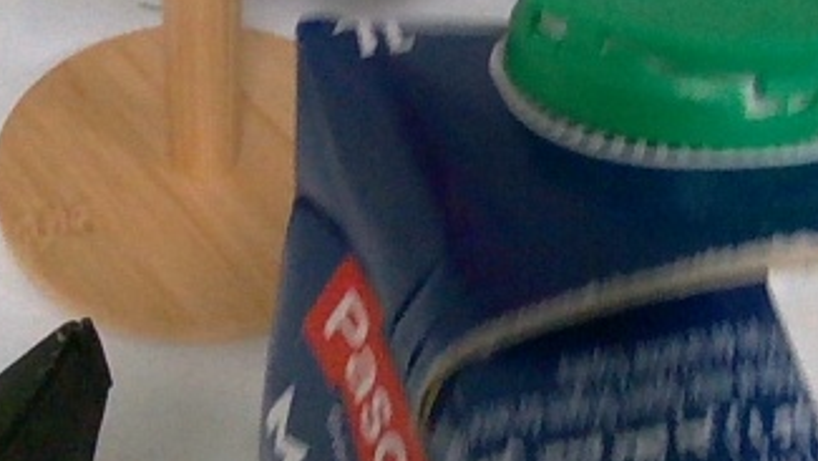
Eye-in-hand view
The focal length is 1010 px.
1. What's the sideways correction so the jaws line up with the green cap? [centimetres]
right by 0.9
